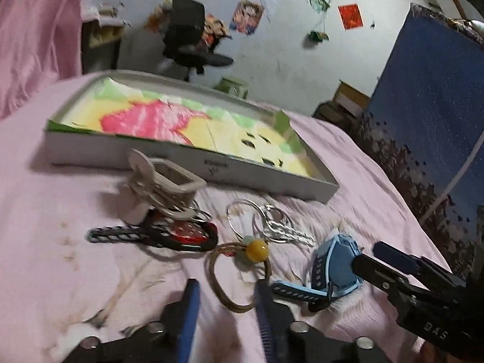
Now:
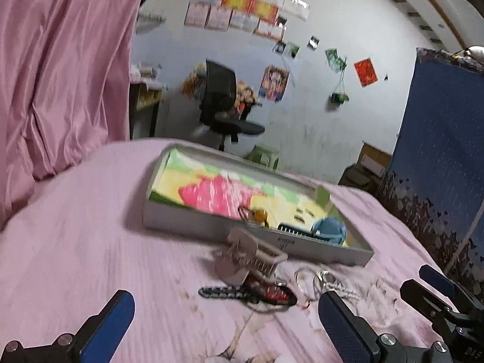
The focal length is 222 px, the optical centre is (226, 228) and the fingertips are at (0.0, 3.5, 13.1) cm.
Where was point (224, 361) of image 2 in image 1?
[91, 330]
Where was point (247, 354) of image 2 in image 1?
[125, 322]
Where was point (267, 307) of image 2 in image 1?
[176, 252]
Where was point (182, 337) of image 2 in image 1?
[48, 297]
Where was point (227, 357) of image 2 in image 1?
[96, 324]
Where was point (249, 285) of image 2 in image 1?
[152, 223]
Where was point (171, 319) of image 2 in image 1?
[43, 274]
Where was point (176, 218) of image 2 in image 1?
[76, 146]
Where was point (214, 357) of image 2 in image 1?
[80, 324]
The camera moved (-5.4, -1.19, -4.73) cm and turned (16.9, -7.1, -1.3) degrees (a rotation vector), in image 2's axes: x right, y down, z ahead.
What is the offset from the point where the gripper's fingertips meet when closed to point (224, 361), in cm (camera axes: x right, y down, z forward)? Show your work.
In image 1: (91, 330)
Lens distortion: too large to triangulate
Depth: about 12.1 cm
Right of the camera: about -0.1 cm
Down from the camera: about 8.2 cm
Offset = (right, down, depth) - fingertips = (-0.1, 8.2, 12.1) - (0.0, 3.5, 13.1) = (-0.1, 4.7, -1.0) cm
Is that point where the fingertips would close? no
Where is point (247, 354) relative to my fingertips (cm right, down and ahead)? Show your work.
In image 1: (125, 322)
Lens distortion: too large to triangulate
Depth: about 13.1 cm
Right of the camera: about 1.4 cm
Down from the camera: about 8.4 cm
Offset = (right, down, depth) - fingertips = (1.4, 8.4, 13.1) - (0.0, 3.5, 13.1) = (1.4, 4.9, 0.0) cm
Is that point where the fingertips would close? no
